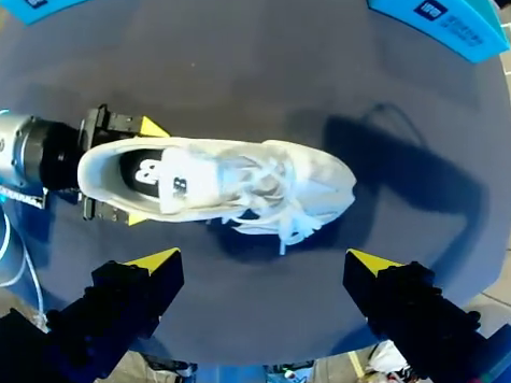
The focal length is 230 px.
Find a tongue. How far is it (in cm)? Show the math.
Position in the image: (188, 175)
Edges: (158, 181), (220, 177)
Span in the image = √((220 - 158)² + (181 - 177)²) = 62 px
Actual span ≈ 4.8 cm
Depth = focal length · actual span / span in the image = 230 · 4.8 / 62 = 17.8 cm
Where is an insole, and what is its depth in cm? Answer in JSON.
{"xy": [140, 165], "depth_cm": 22.4}
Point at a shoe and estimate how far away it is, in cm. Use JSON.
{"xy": [294, 188], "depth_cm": 20.8}
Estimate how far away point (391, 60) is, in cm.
30.8
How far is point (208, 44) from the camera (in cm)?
27.2
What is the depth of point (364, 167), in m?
0.301
